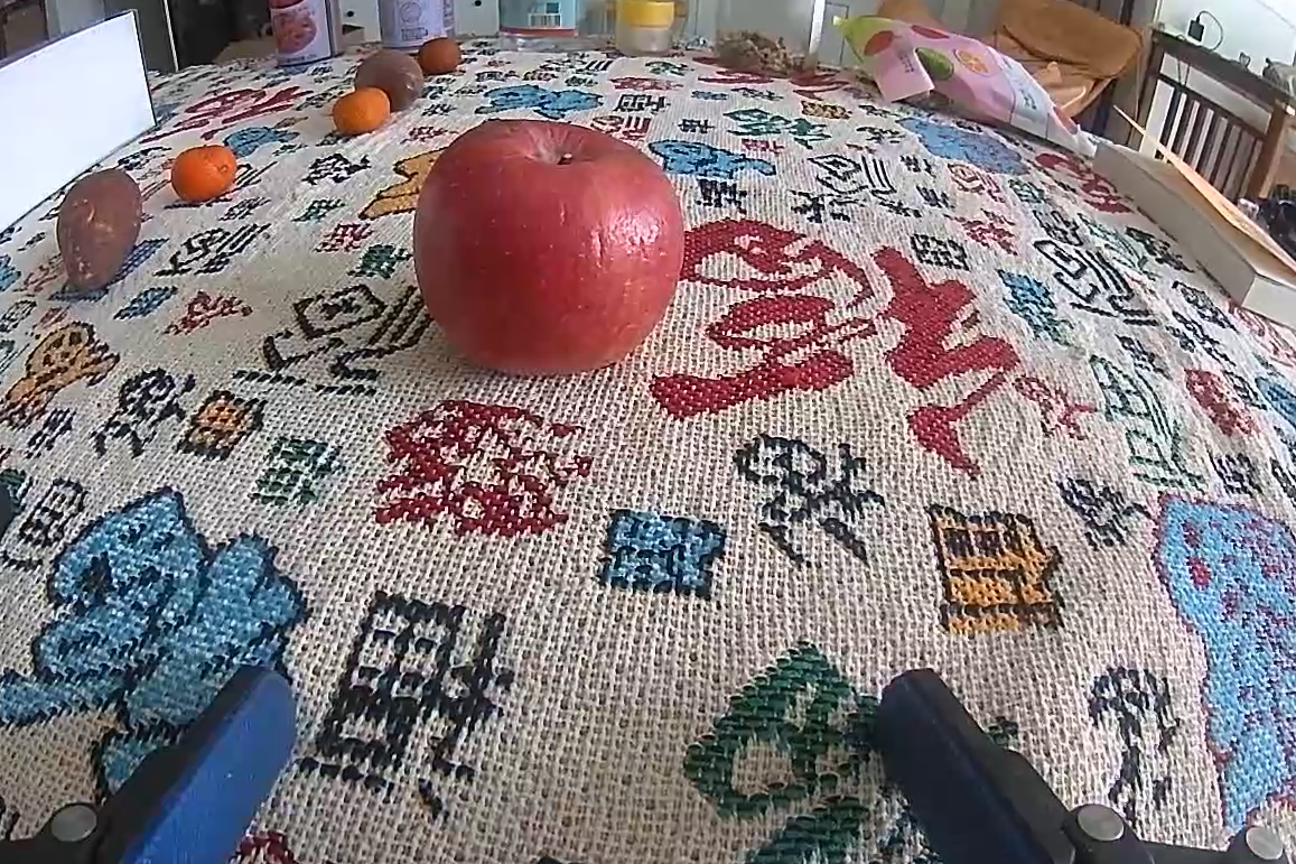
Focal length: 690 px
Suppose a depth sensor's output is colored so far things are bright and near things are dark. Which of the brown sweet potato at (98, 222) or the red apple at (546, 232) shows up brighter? The brown sweet potato
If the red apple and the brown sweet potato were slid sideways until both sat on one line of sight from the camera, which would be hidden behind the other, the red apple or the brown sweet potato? The brown sweet potato
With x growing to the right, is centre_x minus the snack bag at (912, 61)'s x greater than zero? No
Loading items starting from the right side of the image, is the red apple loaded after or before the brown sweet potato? Before
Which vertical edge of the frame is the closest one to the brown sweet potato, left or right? Left
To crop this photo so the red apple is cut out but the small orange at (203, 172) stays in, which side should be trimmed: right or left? Right
